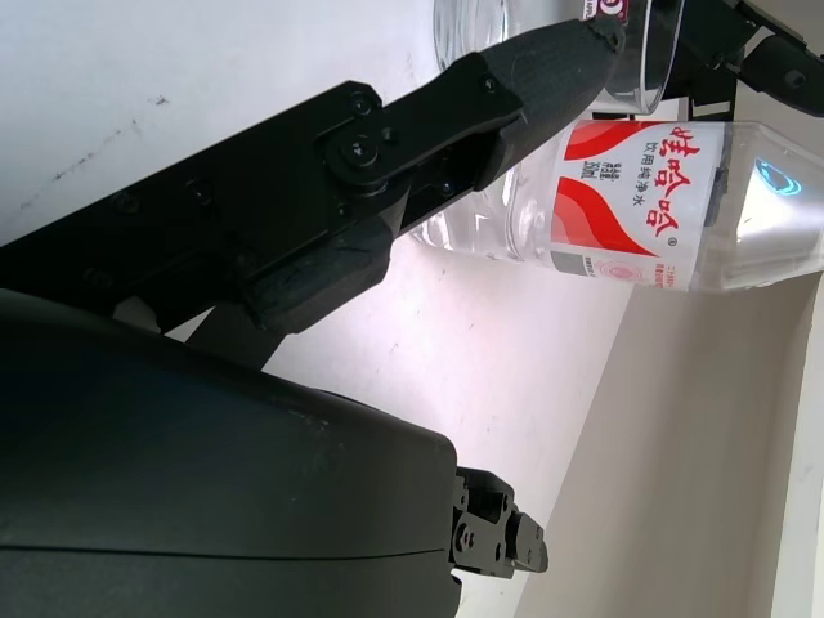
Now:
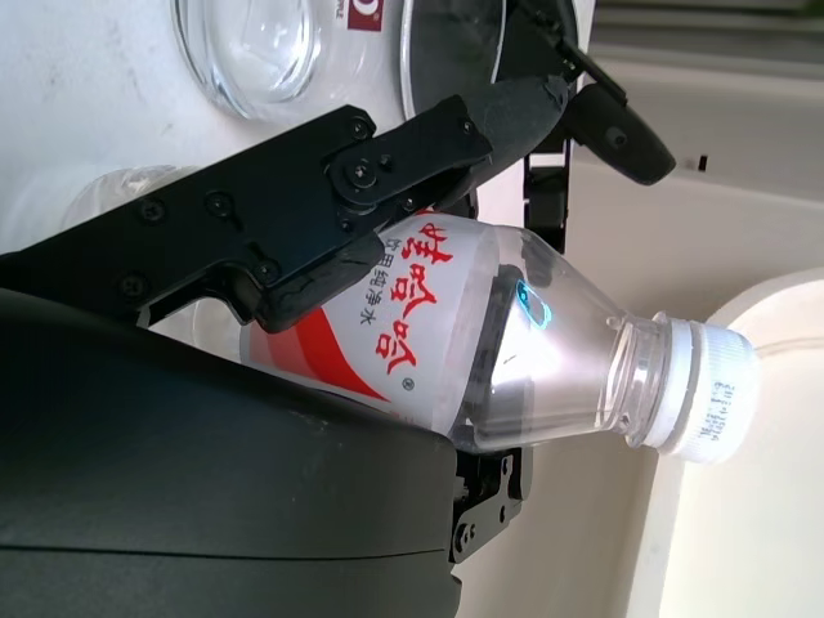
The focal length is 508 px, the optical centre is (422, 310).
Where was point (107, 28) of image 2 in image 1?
[406, 57]
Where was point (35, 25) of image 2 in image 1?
[379, 66]
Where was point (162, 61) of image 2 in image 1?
[429, 71]
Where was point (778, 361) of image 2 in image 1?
out of view
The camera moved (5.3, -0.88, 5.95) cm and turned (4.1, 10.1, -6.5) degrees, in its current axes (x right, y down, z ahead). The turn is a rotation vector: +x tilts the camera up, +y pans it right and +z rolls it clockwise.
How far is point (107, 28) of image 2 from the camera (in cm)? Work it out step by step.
In image 1: (406, 57)
Lens distortion: small
Corrected for the turn = (406, 57) rotated by (-4.1, -10.1, 6.5) degrees = (344, 92)
Shift in x = 344 - 107 = 237 px
Pixels from centre = 344 - 422 = -78 px
Depth = (focal length * move right - pixels from centre * move ahead) / shift = (508 * 5.3 - (-78) * 5.95) / 237 = (2692.4 - (-464.1)) / 237 = 3156.5 / 237 = 13.3 cm
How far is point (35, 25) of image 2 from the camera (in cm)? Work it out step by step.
In image 1: (379, 66)
Lens distortion: small
Corrected for the turn = (379, 66) rotated by (-4.1, -10.1, 6.5) degrees = (316, 95)
Shift in x = 316 - 35 = 281 px
Pixels from centre = 316 - 422 = -106 px
Depth = (focal length * move right - pixels from centre * move ahead) / shift = (508 * 5.3 - (-106) * 5.95) / 281 = (2692.4 - (-630.7)) / 281 = 3323.1 / 281 = 11.8 cm
